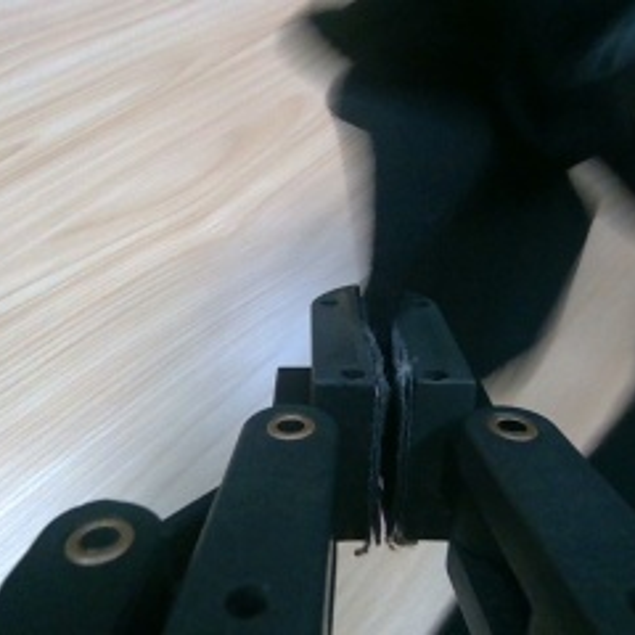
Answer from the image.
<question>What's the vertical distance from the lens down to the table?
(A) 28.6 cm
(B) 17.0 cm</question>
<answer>B</answer>
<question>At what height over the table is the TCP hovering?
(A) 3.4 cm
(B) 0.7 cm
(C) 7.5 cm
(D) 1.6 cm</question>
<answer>C</answer>
